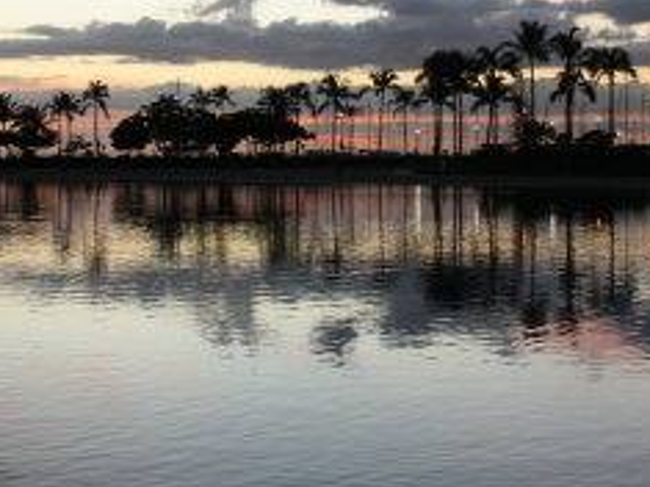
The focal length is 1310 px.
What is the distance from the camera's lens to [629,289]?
32.3 metres

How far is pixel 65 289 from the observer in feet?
105

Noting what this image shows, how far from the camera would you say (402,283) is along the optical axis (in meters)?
33.4

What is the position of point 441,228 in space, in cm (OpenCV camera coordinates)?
(491, -68, 5615)

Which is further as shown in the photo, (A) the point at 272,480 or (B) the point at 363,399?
(B) the point at 363,399

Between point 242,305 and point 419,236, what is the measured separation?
900 inches

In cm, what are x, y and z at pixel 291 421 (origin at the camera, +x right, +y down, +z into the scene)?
(-43, 225, 1697)

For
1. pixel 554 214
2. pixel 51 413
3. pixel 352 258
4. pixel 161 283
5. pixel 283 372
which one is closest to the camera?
pixel 51 413

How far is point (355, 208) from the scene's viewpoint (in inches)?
2924

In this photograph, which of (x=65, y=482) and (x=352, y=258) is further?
(x=352, y=258)

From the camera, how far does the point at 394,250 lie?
145ft

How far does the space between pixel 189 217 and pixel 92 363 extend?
43.7 meters

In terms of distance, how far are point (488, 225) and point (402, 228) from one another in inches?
152

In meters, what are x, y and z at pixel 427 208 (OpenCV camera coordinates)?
(5.71, -1.97, 73.94)

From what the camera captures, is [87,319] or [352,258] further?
[352,258]

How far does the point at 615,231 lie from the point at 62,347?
111ft

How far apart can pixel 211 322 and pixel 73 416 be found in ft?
29.5

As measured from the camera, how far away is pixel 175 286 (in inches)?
1285

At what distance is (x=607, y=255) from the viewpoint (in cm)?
4138

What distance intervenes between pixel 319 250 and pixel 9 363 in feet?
76.9

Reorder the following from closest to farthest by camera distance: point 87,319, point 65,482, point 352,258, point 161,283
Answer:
point 65,482, point 87,319, point 161,283, point 352,258

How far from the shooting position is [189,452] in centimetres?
1537

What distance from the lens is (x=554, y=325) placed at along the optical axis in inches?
1019
